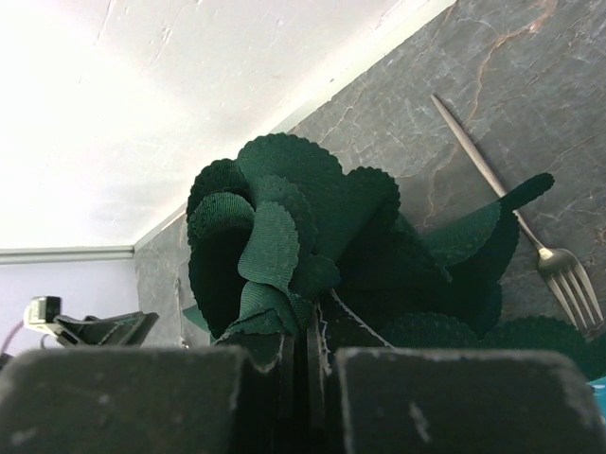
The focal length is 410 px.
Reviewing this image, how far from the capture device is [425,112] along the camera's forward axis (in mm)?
377

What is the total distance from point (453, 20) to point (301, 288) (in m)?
0.340

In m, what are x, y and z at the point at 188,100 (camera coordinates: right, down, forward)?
(-0.135, -0.150, 0.488)

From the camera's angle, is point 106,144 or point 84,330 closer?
point 106,144

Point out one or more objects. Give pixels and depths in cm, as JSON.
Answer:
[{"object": "fork", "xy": [525, 228], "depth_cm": 30.0}]

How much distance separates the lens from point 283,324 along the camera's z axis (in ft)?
0.299

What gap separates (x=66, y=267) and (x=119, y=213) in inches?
11.67

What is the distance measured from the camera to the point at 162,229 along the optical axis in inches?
34.45

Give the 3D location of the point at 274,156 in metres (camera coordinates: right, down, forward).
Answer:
(-0.009, -0.021, 0.125)

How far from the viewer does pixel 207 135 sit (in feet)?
1.886

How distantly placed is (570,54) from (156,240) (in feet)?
2.656

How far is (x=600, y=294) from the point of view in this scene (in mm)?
271

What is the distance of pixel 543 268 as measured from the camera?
29.6 centimetres

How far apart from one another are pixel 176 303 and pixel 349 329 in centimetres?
78.1

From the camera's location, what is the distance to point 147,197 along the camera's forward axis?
0.758m

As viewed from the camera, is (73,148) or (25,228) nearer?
(73,148)

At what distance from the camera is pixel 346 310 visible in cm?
10.0

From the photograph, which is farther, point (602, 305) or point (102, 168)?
point (102, 168)
